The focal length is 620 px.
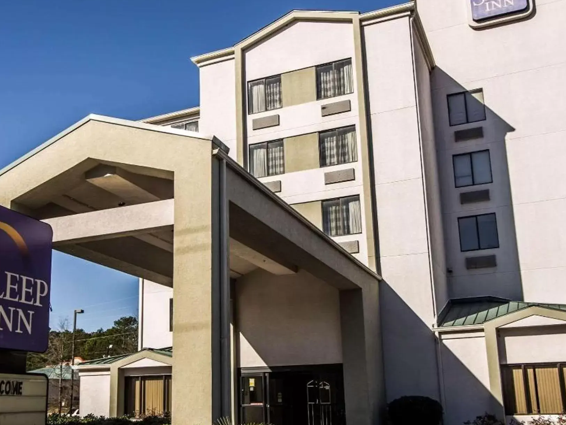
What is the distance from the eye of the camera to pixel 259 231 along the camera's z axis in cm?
1504

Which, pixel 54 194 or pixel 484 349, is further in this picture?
pixel 484 349

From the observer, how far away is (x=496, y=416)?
2130cm

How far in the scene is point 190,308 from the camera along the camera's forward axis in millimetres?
11212

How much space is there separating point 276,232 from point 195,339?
475 cm

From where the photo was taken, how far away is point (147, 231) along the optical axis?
12656 millimetres

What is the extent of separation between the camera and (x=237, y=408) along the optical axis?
22.6m

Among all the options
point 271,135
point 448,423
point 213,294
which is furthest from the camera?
point 271,135

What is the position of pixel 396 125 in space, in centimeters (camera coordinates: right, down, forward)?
(436, -334, 2503)

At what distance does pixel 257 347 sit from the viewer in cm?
2344

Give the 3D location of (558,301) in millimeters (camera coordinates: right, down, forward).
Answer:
(10341, 3417, 24482)

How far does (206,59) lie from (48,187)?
54.0ft

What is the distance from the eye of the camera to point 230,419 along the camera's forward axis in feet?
35.8

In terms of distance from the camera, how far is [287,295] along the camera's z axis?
2341 cm

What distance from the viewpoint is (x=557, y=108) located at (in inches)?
1040

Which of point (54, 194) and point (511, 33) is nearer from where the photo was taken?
point (54, 194)

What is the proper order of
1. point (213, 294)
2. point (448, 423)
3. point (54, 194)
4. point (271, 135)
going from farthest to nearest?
1. point (271, 135)
2. point (448, 423)
3. point (54, 194)
4. point (213, 294)

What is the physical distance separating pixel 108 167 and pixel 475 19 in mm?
20877

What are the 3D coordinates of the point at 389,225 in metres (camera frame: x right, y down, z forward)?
(4.00, 0.52, 24.19)

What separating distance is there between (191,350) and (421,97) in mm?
17937

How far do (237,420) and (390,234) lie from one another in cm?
904

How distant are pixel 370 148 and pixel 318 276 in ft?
24.2

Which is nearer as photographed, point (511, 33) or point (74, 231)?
point (74, 231)
